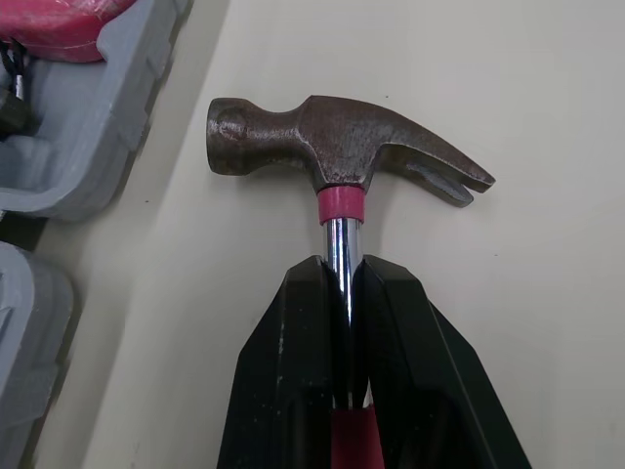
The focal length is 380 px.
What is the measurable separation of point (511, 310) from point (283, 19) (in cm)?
11.7

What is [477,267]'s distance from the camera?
4.05 inches

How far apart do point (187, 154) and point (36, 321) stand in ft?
0.194

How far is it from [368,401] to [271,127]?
0.232 feet

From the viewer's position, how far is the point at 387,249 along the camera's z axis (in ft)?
0.349

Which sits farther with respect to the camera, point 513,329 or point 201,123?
point 201,123

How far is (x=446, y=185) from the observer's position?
0.107m

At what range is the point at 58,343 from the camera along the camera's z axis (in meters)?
0.096

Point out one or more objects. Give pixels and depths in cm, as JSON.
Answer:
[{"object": "hammer", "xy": [337, 148], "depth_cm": 9.8}]

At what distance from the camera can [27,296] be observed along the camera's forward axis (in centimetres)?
8.8

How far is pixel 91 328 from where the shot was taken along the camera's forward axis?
0.104 metres

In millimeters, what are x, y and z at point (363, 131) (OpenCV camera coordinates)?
(13, -28, 99)

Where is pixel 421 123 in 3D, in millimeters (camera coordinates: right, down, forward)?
(34, -35, 117)

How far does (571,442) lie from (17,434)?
0.131 meters

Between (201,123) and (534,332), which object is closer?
(534,332)

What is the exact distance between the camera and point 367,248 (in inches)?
4.20

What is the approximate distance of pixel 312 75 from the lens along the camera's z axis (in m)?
0.123
